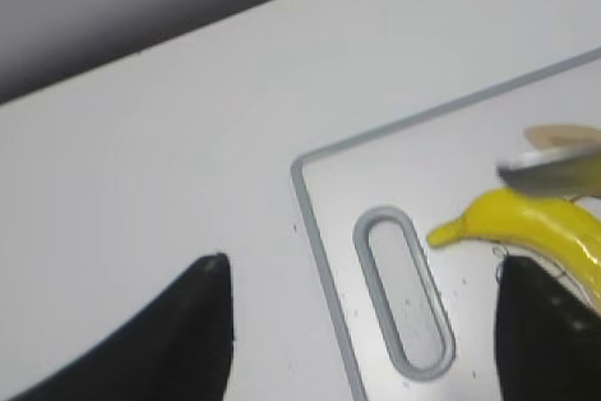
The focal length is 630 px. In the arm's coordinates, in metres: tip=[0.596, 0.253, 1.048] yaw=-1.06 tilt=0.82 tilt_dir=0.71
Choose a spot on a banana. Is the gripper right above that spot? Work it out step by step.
Banana: at (554, 227)
Spot straight below the gripper: (452, 383)
Gap right in the picture ≈ 0.066 m
Gap up in the picture ≈ 0.083 m
Picture right, in the arm's axes = (cos(yaw), sin(yaw)) = (cos(-1.06), sin(-1.06)) = (0.489, -0.872)
Picture up, in the arm's axes = (-sin(yaw), cos(yaw)) = (0.872, 0.489)
Move = gap right × picture right + gap up × picture up = 0.066 × (0.489, -0.872) + 0.083 × (0.872, 0.489) = (0.105, -0.017) m
New position = tip + move = (0.596, 0.253) + (0.105, -0.017) = (0.701, 0.236) m
Distance to move = √(0.105² + (-0.017)²) = 0.106 m
Lined up (within 0.02 m)? 0.106 ≥ 0.02, so no
